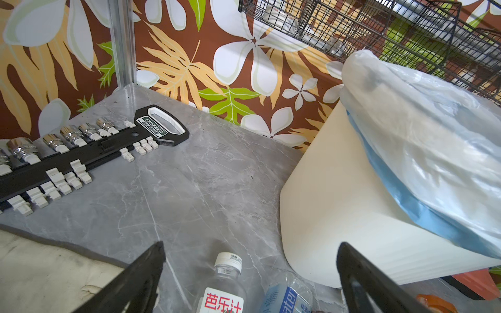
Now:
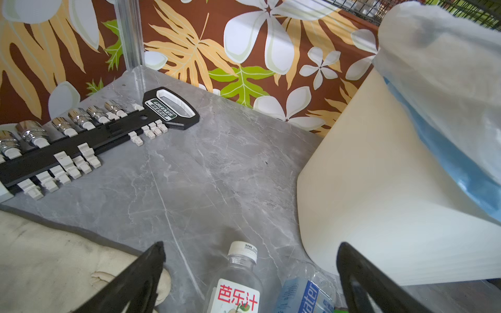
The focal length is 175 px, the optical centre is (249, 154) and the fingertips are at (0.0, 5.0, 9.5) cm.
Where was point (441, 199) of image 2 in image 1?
[385, 211]
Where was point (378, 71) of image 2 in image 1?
[342, 104]
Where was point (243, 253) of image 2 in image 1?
[228, 263]
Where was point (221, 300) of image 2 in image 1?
[208, 307]
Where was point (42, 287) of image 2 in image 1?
[32, 302]
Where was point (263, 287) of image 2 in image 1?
[247, 295]
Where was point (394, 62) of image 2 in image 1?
[352, 100]
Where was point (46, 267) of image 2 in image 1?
[36, 282]
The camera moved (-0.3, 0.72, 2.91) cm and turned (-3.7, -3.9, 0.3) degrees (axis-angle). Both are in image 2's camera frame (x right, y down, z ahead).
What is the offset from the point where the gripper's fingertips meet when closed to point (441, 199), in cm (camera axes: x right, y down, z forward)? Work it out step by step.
Same point in image 1: (385, 211)
Lens distortion: small
With the camera's turn undone = (385, 211) rotated by (3.7, 3.9, -0.3) degrees = (403, 201)
Disparity in x = 403 - 441 = -38 px
Pixels from centre = 403 - 249 = 154 px
Depth = (focal length * move right - pixels from centre * move ahead) / disparity = (175 * (-0.3) - 154 * 2.91) / (-38) = (-52.5 - 448.14) / (-38) = -500.64 / (-38) = 13.2 cm
Right of the camera ~ 14.5 cm
Down from the camera ~ 3.2 cm
From the fingertips = (right, down, depth) - fingertips = (14.5, 3.2, 13.2) - (0.0, 5.0, 9.5) = (14.5, -1.8, 3.7) cm
Between the fingers? no
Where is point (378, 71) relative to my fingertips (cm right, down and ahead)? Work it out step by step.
Same point in image 1: (342, 104)
Lens distortion: small
With the camera's turn undone = (342, 104) rotated by (3.7, 3.9, -0.3) degrees = (360, 89)
Disparity in x = 360 - 378 = -18 px
Pixels from centre = 360 - 249 = 111 px
Depth = (focal length * move right - pixels from centre * move ahead) / disparity = (175 * (-0.3) - 111 * 2.91) / (-18) = (-52.5 - 323.01) / (-18) = -375.51 / (-18) = 20.9 cm
Right of the camera ~ 15.4 cm
Down from the camera ~ -9.3 cm
From the fingertips = (right, down, depth) - fingertips = (15.4, -9.3, 20.9) - (0.0, 5.0, 9.5) = (15.4, -14.3, 11.4) cm
Between the fingers? no
